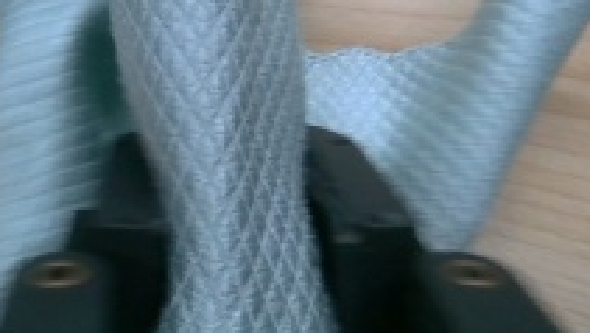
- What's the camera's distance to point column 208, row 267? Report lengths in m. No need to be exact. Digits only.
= 0.07
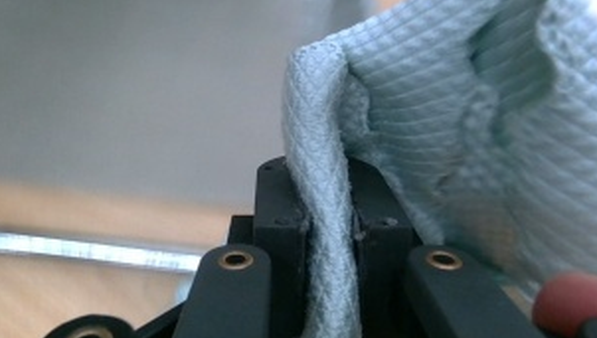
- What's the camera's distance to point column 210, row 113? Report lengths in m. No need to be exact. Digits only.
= 0.20
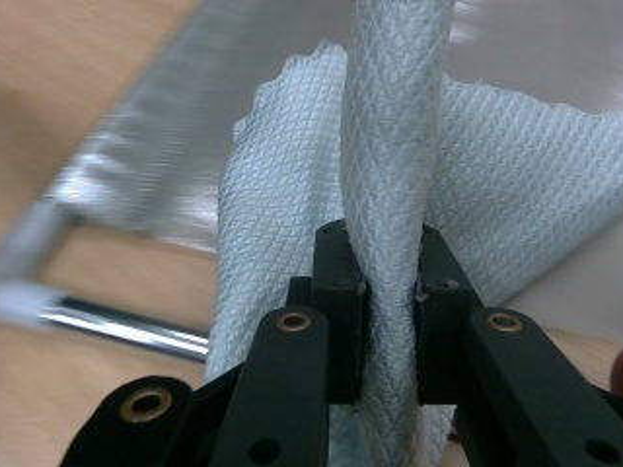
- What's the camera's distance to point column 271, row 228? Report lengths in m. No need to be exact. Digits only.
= 0.10
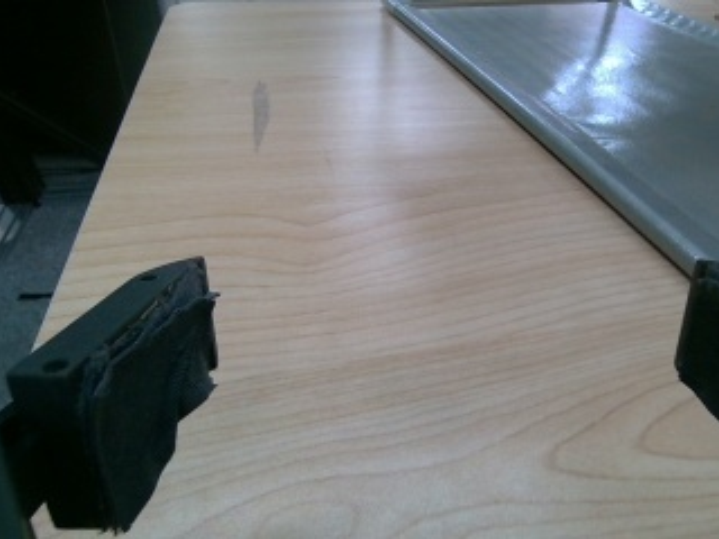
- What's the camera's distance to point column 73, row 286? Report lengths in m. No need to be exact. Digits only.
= 0.18
